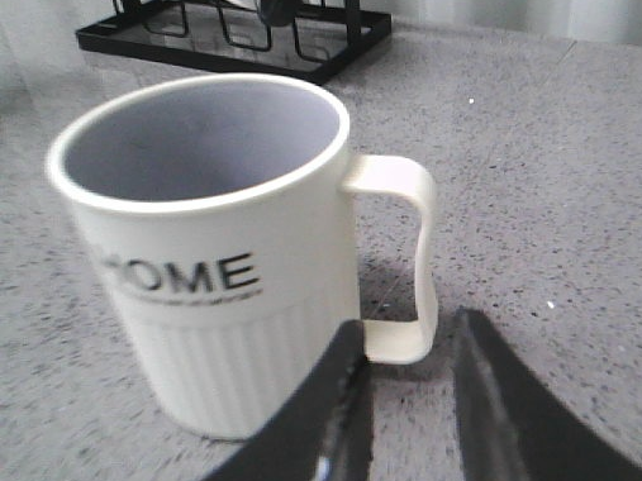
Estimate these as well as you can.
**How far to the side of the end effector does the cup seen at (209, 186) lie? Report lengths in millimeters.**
72 millimeters to the left to line up with the cup seen at (209, 186).

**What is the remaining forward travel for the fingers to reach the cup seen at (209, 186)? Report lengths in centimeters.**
Approx. 10.9 centimeters.

